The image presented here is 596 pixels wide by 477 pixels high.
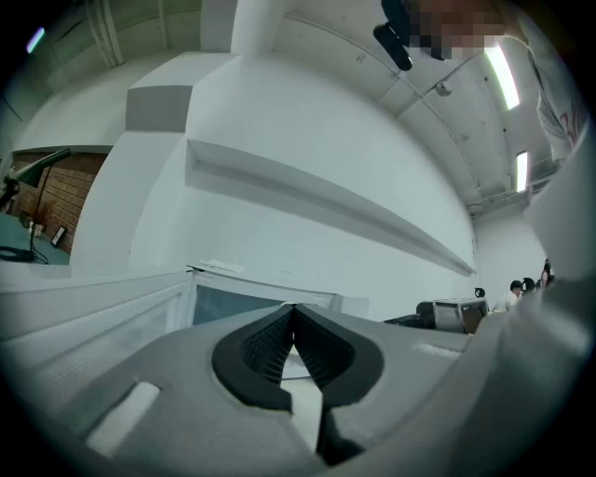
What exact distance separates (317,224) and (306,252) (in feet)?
0.531

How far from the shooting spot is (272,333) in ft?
0.251

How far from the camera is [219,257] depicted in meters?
0.560

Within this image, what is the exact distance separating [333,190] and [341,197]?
7.9 centimetres

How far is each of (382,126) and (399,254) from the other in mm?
1184

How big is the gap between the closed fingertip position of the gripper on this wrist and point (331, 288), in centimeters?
66.2

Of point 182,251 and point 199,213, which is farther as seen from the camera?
point 199,213

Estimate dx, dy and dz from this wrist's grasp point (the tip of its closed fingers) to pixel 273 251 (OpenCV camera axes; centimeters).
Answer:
(-11.0, 1.3, 53.2)

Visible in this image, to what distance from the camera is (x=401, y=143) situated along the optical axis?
1.072 m

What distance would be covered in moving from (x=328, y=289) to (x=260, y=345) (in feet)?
2.280

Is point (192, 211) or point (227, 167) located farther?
point (227, 167)

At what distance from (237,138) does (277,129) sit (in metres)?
0.205

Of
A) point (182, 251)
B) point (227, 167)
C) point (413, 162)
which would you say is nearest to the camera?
point (182, 251)

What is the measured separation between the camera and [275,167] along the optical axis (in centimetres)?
59.4

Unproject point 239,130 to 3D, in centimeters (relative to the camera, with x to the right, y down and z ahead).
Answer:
(-25.1, -48.0, 52.3)

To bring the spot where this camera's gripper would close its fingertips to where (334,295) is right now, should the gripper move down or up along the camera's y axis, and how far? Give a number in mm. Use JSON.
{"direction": "down", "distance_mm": 98}

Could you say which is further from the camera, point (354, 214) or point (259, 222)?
point (354, 214)

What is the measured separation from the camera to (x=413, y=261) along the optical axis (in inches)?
39.29

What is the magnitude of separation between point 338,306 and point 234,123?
0.827 metres

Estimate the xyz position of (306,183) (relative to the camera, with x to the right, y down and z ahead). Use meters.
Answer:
(0.057, -0.268, 0.672)

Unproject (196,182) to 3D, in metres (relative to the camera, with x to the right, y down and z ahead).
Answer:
(-0.482, -0.266, 0.576)

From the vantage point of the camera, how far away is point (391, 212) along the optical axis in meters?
0.760

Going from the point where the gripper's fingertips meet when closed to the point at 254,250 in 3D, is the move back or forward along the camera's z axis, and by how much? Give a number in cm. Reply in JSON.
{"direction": "forward", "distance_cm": 50.6}

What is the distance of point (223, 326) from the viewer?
0.219ft

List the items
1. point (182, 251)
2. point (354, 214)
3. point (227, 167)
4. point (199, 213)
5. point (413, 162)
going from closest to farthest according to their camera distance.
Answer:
point (182, 251)
point (199, 213)
point (227, 167)
point (354, 214)
point (413, 162)

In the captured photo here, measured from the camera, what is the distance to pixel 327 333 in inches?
2.70

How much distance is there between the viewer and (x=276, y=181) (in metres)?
0.699
